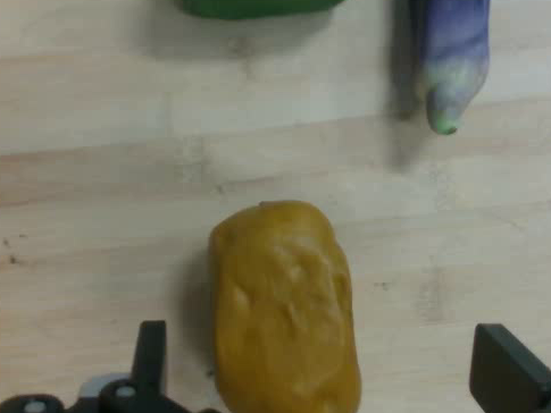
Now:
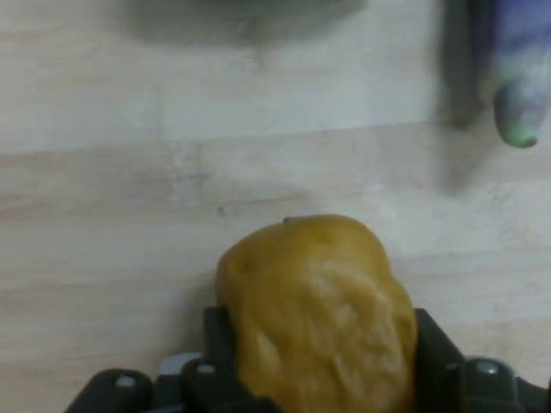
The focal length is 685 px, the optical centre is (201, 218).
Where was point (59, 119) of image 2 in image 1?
[92, 121]
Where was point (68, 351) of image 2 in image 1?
[107, 298]
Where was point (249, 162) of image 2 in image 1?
[240, 151]
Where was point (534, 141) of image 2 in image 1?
[454, 129]
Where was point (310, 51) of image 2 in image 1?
[286, 61]
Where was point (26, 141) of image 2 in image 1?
[67, 139]
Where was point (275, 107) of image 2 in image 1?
[260, 107]
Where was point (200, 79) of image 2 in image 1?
[201, 87]
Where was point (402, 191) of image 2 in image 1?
[359, 170]
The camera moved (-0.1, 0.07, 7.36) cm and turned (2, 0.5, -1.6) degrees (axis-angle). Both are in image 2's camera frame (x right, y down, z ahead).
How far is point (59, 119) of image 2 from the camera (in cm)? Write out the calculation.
Match in image 1: (92, 121)
Lens distortion: small
Without the rotation = (92, 121) rotated by (-2, -0.5, 1.6) degrees = (89, 142)
Disparity in x = 89 − 59 = 30 px
Pixels from centre = 89 − 201 = -112 px
Depth = (focal length × move right − pixels from centre × move ahead) ÷ disparity = (685 × (-0.1) − (-112) × 7.36) ÷ 30 = (-68.5 − (-824.32)) ÷ 30 = 755.82 ÷ 30 = 25.2 cm
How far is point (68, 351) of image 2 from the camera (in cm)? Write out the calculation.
Match in image 1: (107, 298)
Lens distortion: small
Without the rotation = (107, 298) rotated by (-2, -0.5, 1.6) degrees = (98, 320)
Disparity in y = 320 − 351 = -31 px
Pixels from centre = 320 − 218 = 102 px
Depth = (focal length × move down − pixels from centre × move ahead) ÷ disparity = (685 × 0.07 − 102 × 7.36) ÷ (-31) = (47.95 − 750.72) ÷ (-31) = -702.77 ÷ (-31) = 22.7 cm
